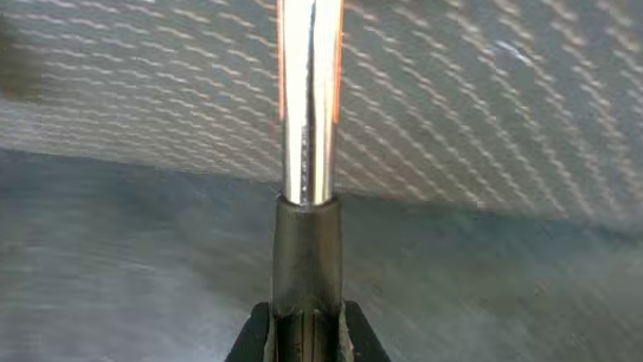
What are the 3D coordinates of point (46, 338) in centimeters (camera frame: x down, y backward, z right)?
(12.8, -29.9, -22.2)

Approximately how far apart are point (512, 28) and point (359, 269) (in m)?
0.207

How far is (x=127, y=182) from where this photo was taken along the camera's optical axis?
1.162ft

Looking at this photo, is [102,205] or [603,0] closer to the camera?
[603,0]

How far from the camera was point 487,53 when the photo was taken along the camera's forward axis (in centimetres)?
21.9

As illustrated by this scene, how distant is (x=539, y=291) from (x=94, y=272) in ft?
1.226

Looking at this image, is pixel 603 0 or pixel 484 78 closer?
pixel 603 0

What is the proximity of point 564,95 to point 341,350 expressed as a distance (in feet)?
0.776

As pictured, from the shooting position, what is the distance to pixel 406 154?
0.314 meters

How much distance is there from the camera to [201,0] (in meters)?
0.199

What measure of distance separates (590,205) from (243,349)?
370mm

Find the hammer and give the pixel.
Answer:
[309, 115]

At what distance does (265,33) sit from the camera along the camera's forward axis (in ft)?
0.708

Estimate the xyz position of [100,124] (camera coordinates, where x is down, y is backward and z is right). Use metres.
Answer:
(-0.046, -0.310, -0.182)

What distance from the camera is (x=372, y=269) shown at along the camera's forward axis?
1.073 feet

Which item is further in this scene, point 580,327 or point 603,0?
point 580,327

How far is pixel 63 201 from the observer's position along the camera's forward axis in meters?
0.344

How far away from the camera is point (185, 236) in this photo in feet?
1.098
